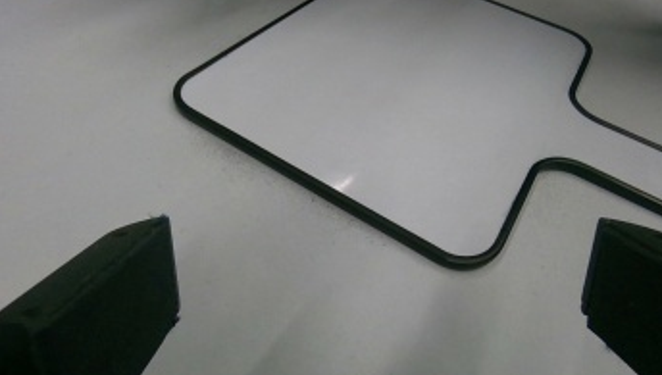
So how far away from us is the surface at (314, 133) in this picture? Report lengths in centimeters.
19.0 centimeters

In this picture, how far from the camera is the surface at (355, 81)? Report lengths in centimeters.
21.5 centimeters

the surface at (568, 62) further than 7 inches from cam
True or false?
True

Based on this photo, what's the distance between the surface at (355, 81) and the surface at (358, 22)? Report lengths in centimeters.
5.8 centimeters

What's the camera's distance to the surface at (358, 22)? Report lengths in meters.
0.252 meters

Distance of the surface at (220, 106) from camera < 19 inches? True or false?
True

